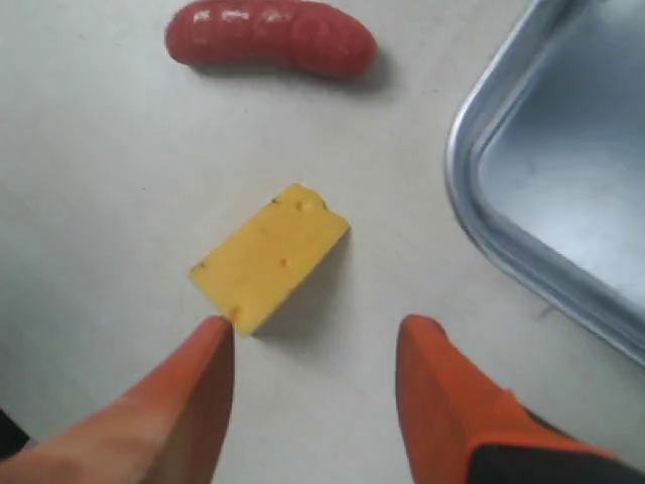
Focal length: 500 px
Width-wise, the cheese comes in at 3.5 cm.
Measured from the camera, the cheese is 20.5 cm away.
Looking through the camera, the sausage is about 20.8 cm away.
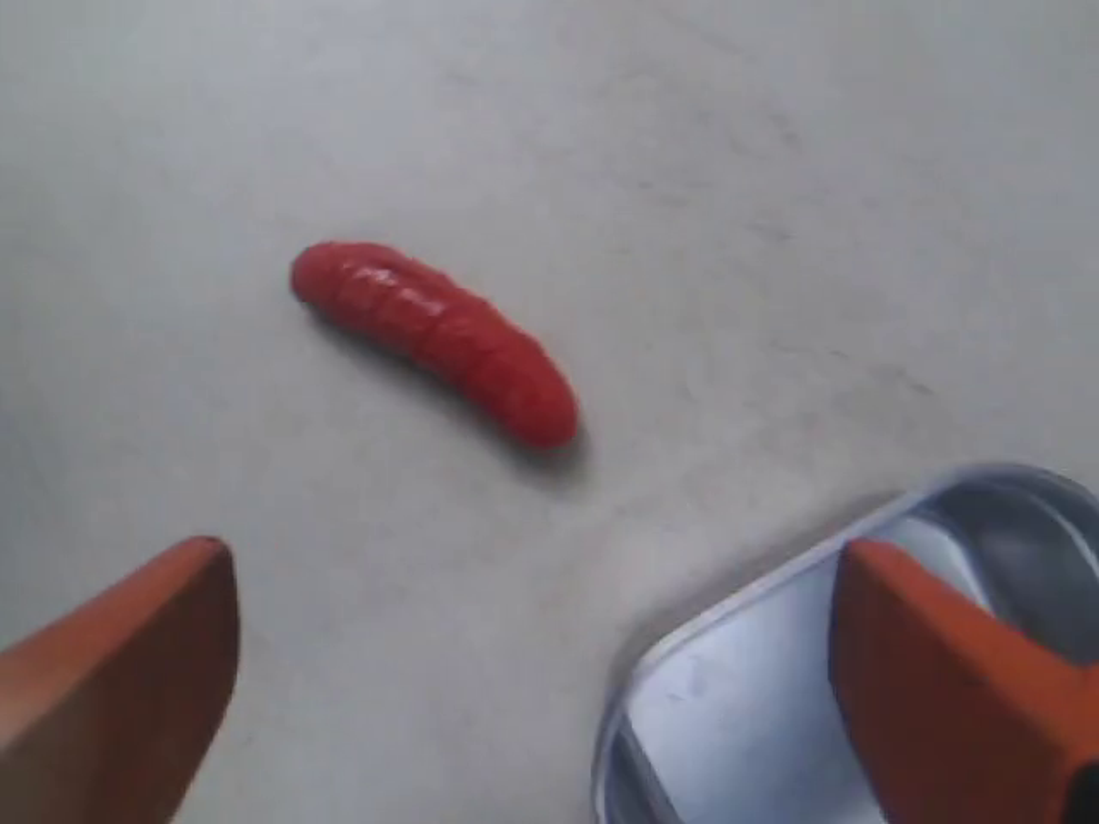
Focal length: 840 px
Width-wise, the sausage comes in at 2.6 cm.
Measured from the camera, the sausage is 23.7 cm away.
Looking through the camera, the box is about 25.7 cm away.
